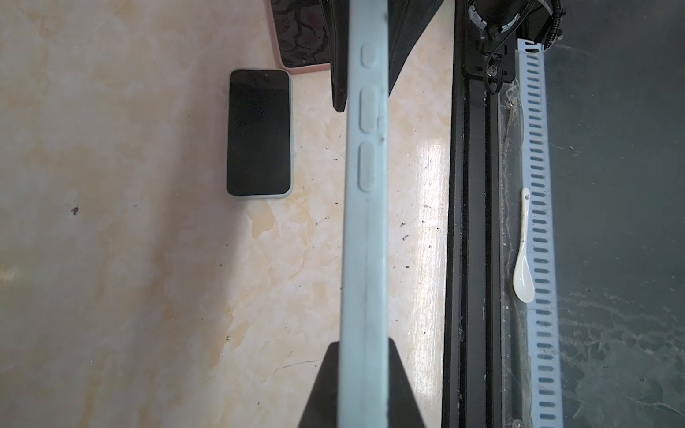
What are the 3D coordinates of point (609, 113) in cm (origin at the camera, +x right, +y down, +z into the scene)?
(36.9, -12.9, 37.9)

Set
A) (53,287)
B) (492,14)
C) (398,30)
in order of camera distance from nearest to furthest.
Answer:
1. (398,30)
2. (53,287)
3. (492,14)

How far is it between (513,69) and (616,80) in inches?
6.36

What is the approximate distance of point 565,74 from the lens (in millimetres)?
384

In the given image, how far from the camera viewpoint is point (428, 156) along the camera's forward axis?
0.360 m

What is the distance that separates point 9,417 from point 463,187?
1.644 feet

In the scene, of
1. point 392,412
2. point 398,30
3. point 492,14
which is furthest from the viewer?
point 492,14

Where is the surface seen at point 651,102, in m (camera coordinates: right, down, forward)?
(0.439, -0.147, 0.385)

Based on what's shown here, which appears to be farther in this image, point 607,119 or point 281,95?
point 607,119

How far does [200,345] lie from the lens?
0.316 meters

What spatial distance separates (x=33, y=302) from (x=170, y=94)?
23.8cm

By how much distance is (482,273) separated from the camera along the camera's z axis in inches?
13.51

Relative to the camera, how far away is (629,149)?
0.372 m

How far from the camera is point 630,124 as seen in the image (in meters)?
0.378

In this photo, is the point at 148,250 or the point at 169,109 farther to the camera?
the point at 169,109

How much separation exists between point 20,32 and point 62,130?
0.439ft

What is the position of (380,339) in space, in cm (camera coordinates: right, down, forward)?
(0.8, 2.4, 6.2)

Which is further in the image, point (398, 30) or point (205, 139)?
point (205, 139)

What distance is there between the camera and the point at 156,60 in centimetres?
36.1

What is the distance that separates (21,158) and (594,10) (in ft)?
2.514

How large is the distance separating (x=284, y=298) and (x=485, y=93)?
351 millimetres

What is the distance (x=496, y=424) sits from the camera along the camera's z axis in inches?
12.63

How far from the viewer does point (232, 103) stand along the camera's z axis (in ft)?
1.135
